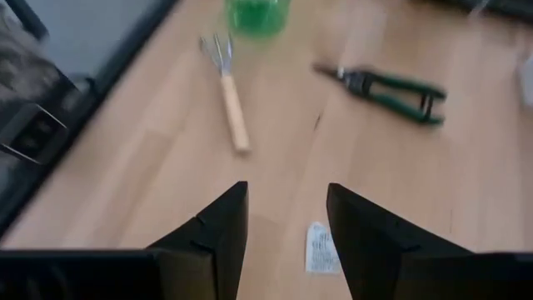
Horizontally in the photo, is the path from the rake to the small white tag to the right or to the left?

Right.

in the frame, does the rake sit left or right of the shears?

Left.

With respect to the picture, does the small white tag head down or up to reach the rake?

Up.

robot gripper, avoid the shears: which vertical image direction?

Down.

